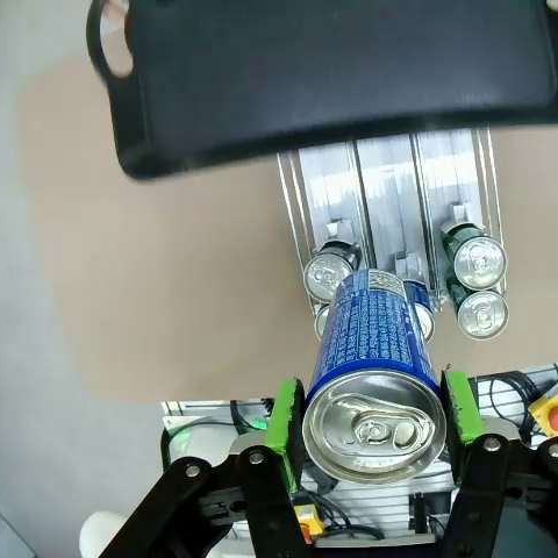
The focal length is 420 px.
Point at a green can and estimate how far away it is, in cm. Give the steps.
Location: (483, 313)
Edges: (461, 328), (480, 291)
Apparent span = sqrt((480 - 461)**2 + (328 - 291)**2) = 42 px
Physical span ~ 4.1 cm
Depth = focal length * physical span / apparent span = 420 * 4.1 / 42 = 41.0 cm
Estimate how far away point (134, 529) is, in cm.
8.3
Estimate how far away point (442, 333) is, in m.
0.560
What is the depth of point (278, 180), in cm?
52.5
